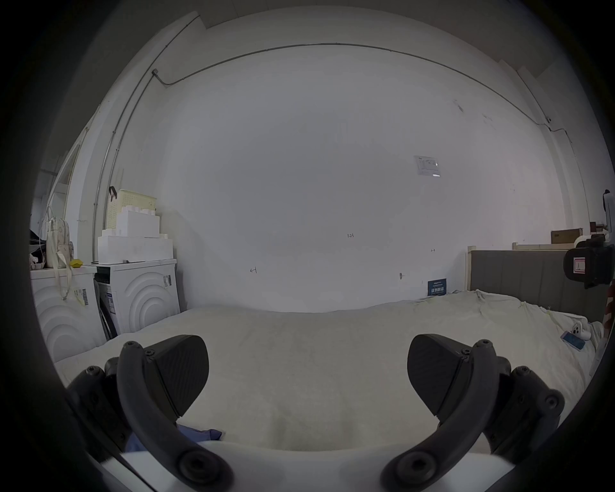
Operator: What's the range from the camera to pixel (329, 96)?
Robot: Pixel (329, 96) sits about 115.8 cm away.
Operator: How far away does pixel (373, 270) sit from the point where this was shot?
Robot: Looks like 112.5 cm.
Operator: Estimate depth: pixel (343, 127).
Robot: Roughly 115.0 cm.
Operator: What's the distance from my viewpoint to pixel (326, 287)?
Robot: About 114.0 cm from the camera.
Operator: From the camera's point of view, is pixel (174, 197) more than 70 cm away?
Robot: Yes
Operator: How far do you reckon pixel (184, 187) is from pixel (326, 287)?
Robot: approx 137.1 cm
